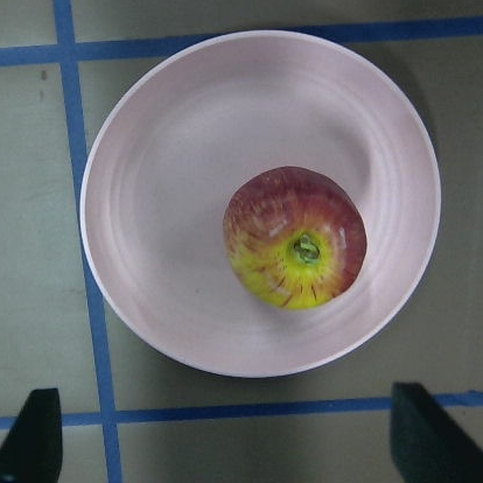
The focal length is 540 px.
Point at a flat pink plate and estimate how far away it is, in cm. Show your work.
Position in the image: (153, 193)
Opposite edges: (82, 204), (440, 204)
Span in the image = 440 - 82 = 358 px
True span ~ 19.7 cm
Distance from the camera = focal length * true span / span in the image = 540 * 19.7 / 358 = 29.7 cm
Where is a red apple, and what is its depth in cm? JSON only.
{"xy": [296, 238], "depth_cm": 25.6}
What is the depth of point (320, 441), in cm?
37.0
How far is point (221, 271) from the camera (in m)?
0.331
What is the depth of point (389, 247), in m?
0.316
